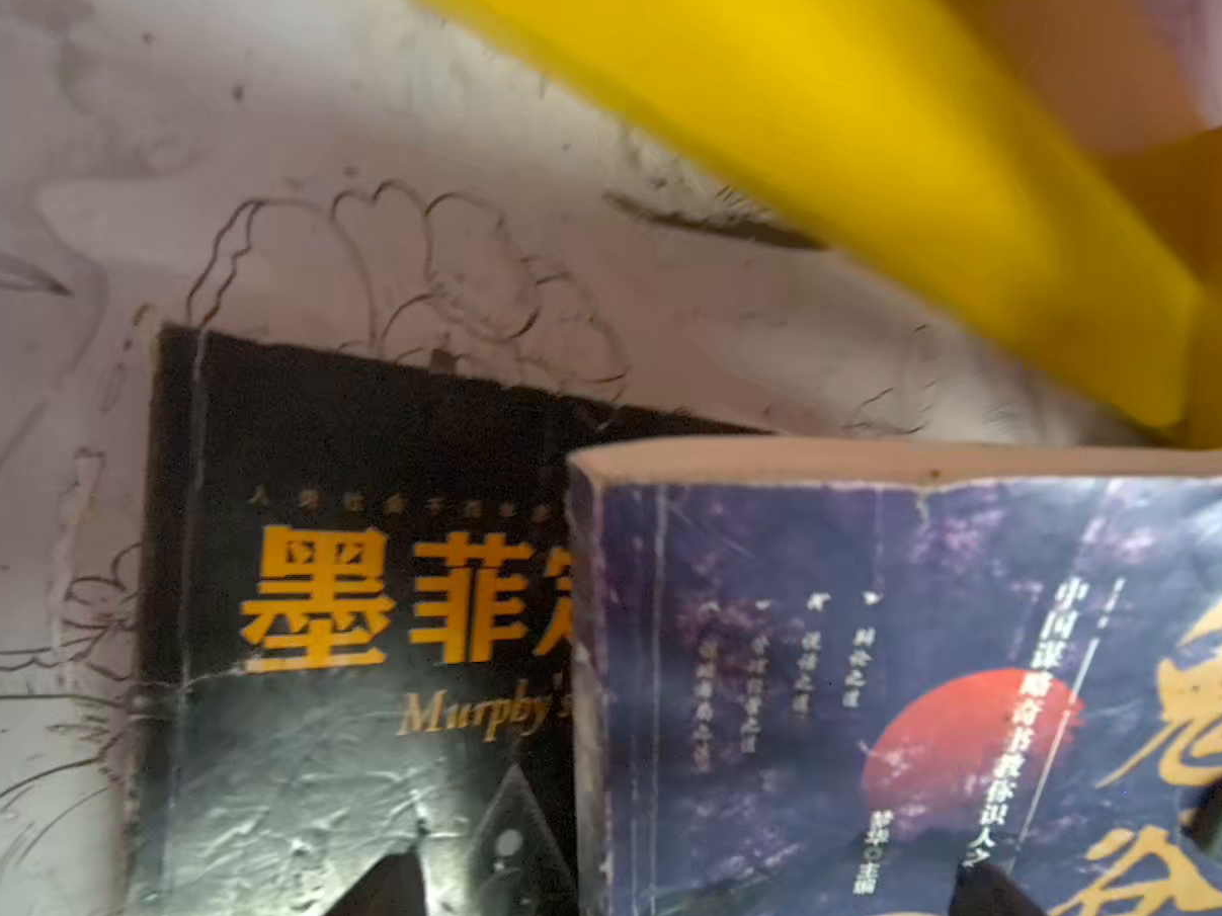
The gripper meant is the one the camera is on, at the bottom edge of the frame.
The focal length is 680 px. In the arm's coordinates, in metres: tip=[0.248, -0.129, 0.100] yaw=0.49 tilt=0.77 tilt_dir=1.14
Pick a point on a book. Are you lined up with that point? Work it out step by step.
Book: at (921, 661)
Going straight down, the gripper lands at: (641, 873)
Gap right in the image ~ 0.032 m
Gap up in the image ~ 0.030 m
Image right, in the arm's axes = (cos(yaw), sin(yaw)) = (cos(0.49), sin(0.49)) = (0.882, 0.471)
Image up, in the arm's axes = (-sin(yaw), cos(yaw)) = (-0.471, 0.882)
Move = gap right * image right + gap up * image up = 0.032 * (0.882, 0.471) + 0.030 * (-0.471, 0.882) = (0.014, 0.042) m
Target = tip + move = (0.248, -0.129) + (0.014, 0.042) = (0.262, -0.087) m
Distance to move = sqrt(0.014**2 + 0.042**2) = 0.044 m
Lined up (within 0.02 m)? 0.044 >= 0.02, so no
